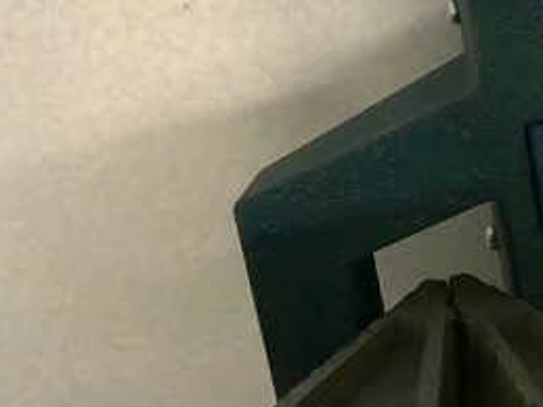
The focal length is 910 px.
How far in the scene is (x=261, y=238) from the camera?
0.417 ft

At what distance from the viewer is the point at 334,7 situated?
168mm

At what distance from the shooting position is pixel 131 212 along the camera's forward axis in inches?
7.35

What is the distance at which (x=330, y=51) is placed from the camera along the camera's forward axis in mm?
170

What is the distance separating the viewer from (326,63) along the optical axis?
17.1 cm

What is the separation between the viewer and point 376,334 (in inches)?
4.37

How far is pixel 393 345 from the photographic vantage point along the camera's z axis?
108 mm

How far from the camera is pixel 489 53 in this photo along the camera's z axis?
0.113 meters
